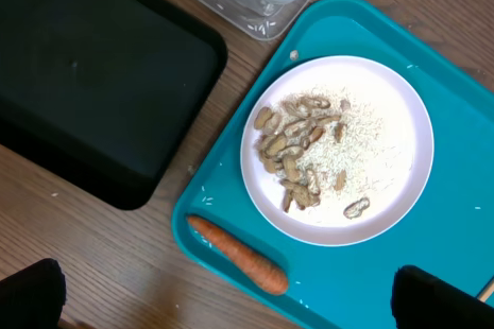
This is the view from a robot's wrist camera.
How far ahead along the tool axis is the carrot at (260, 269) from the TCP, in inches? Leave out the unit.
7.6
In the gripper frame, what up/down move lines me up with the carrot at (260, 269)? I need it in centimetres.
18.4 down
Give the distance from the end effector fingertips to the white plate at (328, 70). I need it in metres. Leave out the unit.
0.281
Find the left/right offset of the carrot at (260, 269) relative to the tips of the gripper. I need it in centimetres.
3.1 to the right
